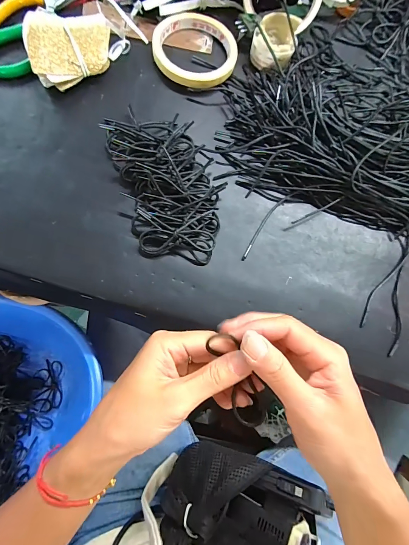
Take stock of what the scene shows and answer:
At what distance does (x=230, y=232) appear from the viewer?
0.973 feet

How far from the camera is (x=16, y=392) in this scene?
469 millimetres

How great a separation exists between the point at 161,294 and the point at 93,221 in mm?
98

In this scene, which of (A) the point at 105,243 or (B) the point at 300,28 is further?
(B) the point at 300,28

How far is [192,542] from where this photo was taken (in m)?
0.272

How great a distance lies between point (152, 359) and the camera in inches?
7.57

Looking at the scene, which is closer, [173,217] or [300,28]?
[173,217]

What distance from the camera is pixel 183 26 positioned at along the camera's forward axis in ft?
1.086

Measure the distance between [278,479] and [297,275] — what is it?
22.6cm

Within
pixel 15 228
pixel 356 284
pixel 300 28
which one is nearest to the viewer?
pixel 15 228

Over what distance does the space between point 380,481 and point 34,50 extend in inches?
17.35

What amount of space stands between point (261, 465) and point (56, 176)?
0.384m

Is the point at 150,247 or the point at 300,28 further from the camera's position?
the point at 300,28

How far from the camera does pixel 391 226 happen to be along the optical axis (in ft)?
1.057

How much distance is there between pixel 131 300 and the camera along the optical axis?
0.885ft

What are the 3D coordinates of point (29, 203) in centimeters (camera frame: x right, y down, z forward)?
(-16.9, -6.6, 27.5)

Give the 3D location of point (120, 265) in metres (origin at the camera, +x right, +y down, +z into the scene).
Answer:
(-0.081, -0.007, 0.275)

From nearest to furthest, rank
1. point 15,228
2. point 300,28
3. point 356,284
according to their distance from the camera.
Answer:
point 15,228 < point 356,284 < point 300,28

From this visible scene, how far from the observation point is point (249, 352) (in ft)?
0.602

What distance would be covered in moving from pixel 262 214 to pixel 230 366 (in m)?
0.175

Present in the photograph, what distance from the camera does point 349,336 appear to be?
0.960 ft

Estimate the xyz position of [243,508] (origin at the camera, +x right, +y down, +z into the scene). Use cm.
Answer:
(4.3, 25.9, 31.3)

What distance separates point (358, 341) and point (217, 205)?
0.662ft
